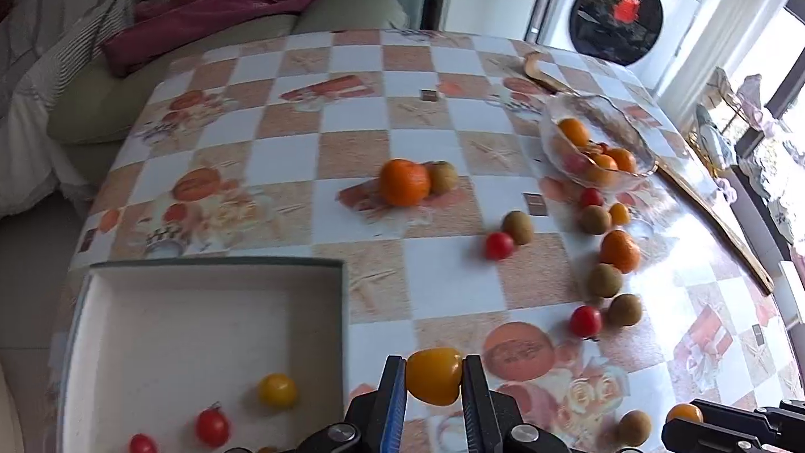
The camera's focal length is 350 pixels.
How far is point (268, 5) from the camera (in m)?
0.58
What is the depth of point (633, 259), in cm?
24.9
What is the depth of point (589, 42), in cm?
116.1
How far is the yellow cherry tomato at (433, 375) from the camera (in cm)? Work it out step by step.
Physical size ≈ 2.0 cm
Edges: (432, 405), (434, 347)
Size in pixels = √((434 - 432)² + (405 - 347)²) = 58 px
Distance = focal length · physical size / size in pixels = 350 · 2.0 / 58 = 12.1 cm
